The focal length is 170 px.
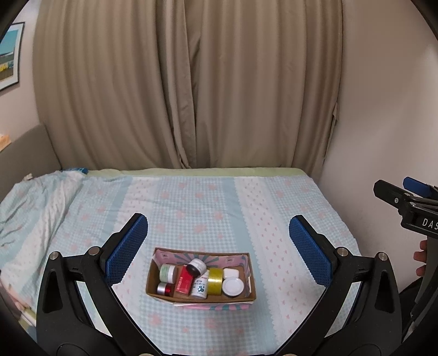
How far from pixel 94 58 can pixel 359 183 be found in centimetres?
162.5

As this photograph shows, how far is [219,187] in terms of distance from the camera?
0.893 metres

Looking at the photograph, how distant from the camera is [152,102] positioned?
79.4cm

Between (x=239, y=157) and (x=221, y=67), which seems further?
(x=239, y=157)

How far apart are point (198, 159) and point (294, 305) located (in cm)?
93.0

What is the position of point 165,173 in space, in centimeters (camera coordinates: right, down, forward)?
(-32.5, 2.7, 97.0)

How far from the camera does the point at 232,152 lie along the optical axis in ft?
3.239

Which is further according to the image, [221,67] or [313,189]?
[313,189]

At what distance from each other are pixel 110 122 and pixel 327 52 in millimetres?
1334

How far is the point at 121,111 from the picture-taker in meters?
0.792

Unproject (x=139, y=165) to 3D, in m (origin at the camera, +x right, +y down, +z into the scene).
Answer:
(-0.506, -0.027, 0.980)

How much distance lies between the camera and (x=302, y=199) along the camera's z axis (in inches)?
32.47

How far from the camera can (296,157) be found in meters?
1.067

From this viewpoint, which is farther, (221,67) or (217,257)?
(221,67)

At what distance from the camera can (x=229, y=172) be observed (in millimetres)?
1011

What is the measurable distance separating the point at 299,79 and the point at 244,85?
1.021 feet

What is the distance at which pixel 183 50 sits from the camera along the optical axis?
0.669 m

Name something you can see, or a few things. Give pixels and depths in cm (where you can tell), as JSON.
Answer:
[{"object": "cardboard box", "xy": [201, 299]}, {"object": "bed", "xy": [274, 197], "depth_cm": 83.7}]
